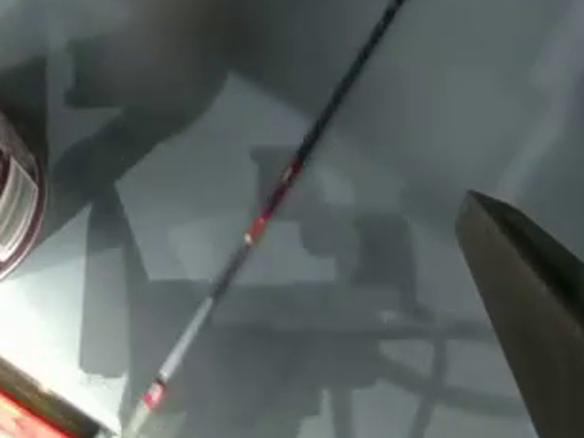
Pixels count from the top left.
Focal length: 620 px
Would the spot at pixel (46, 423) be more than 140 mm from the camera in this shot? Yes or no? Yes.
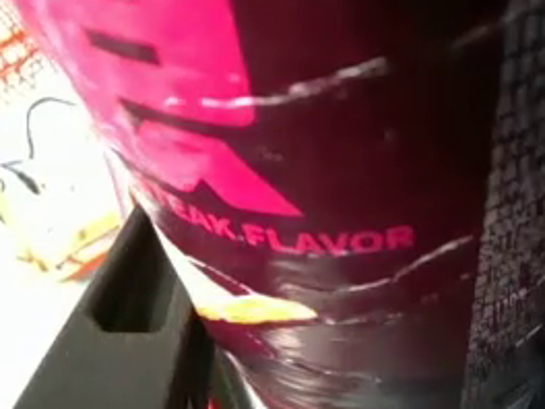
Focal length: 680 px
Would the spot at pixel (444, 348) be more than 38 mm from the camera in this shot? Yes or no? Yes.
